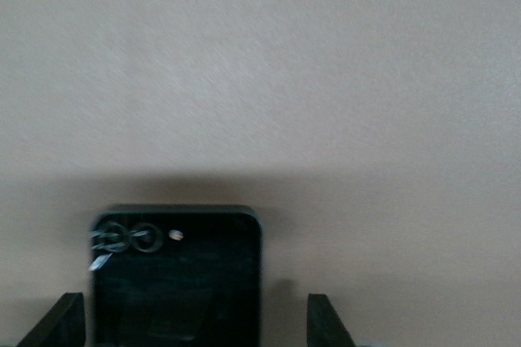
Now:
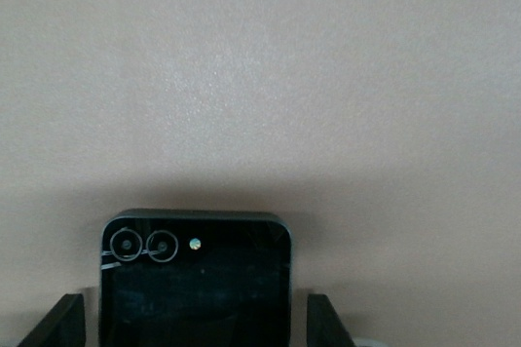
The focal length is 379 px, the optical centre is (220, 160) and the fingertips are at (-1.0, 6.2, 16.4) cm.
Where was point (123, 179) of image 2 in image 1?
[117, 169]
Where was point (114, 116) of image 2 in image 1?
[114, 109]
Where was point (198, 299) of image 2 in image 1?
[180, 284]
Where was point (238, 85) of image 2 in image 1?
[230, 93]
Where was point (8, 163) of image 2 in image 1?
[11, 143]
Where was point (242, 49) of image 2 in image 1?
[238, 61]
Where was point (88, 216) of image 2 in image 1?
[82, 202]
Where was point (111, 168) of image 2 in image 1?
[107, 157]
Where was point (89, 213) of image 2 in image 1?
[83, 199]
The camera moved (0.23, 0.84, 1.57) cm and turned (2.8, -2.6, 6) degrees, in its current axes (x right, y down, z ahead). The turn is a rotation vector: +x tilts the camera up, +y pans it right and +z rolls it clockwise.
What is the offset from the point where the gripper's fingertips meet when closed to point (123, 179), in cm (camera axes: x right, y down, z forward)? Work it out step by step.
Same point in image 1: (117, 169)
Lens distortion: small
With the camera's turn undone = (117, 169) rotated by (-2.8, 2.6, -6) degrees = (137, 197)
Disparity in y = 197 - 179 = 18 px
Pixels from centre = 197 - 160 = 37 px
Depth = (focal length * move down - pixels from centre * move ahead) / disparity = (379 * 0.84 - 37 * 1.57) / 18 = (318.36 - 58.09) / 18 = 260.27 / 18 = 14.5 cm
Right of the camera = (x - centre x) * depth / focal length = (123 - 220) * 14.5 / 379 = -3.7 cm
Down from the camera = (y - centre y) * depth / focal length = (179 - 160) * 14.5 / 379 = 0.7 cm
From the fingertips = (right, down, depth) - fingertips = (-3.7, 0.7, 14.5) - (-1.0, 6.2, 16.4) = (-2.7, -5.5, -1.9) cm
Would closing now pinch that exact spot? no
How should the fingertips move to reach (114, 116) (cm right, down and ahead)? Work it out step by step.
Same point in image 1: (114, 109)
Lens distortion: small
With the camera's turn undone = (114, 109) rotated by (-2.8, 2.6, -6) degrees = (129, 138)
Disparity in y = 138 - 116 = 22 px
Pixels from centre = 138 - 160 = -22 px
Depth = (focal length * move down - pixels from centre * move ahead) / disparity = (379 * 0.84 - (-22) * 1.57) / 22 = (318.36 - (-34.54)) / 22 = 352.9 / 22 = 16.0 cm
Right of the camera = (x - centre x) * depth / focal length = (114 - 220) * 16.0 / 379 = -4.5 cm
Down from the camera = (y - centre y) * depth / focal length = (116 - 160) * 16.0 / 379 = -1.9 cm
From the fingertips = (right, down, depth) - fingertips = (-4.5, -1.9, 16.0) - (-1.0, 6.2, 16.4) = (-3.5, -8.1, -0.4) cm
Would closing now pinch that exact spot? no
